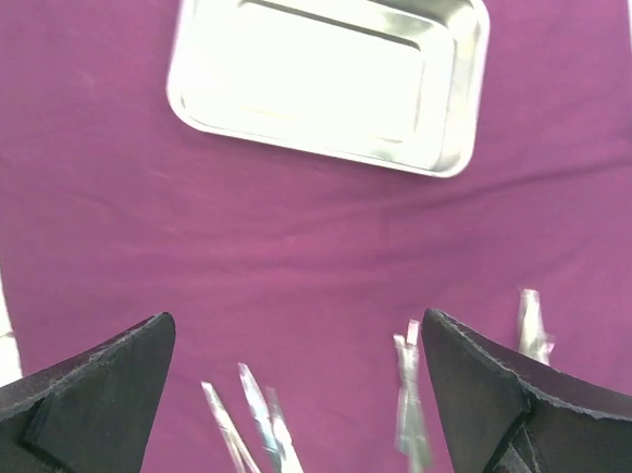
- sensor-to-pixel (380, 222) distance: 38.1 cm
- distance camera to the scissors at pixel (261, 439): 36.1 cm
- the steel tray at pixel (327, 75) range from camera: 37.0 cm
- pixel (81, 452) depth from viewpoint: 8.8 cm
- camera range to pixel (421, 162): 38.7 cm
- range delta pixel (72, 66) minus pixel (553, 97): -9.1 cm
